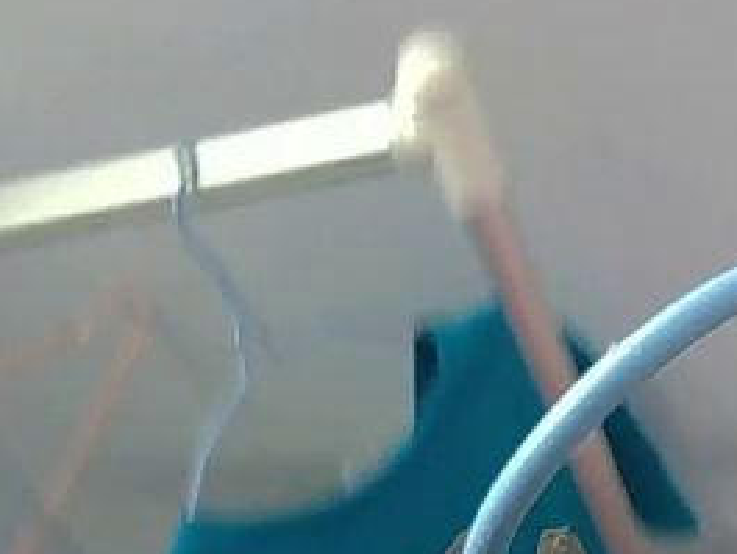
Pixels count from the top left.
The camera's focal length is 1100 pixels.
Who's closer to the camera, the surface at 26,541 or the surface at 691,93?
The surface at 691,93.
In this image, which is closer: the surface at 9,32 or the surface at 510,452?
The surface at 510,452.
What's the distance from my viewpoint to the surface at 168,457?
96.8 centimetres.
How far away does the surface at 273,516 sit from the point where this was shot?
53.3 centimetres.
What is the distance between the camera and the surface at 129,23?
74.7 centimetres.
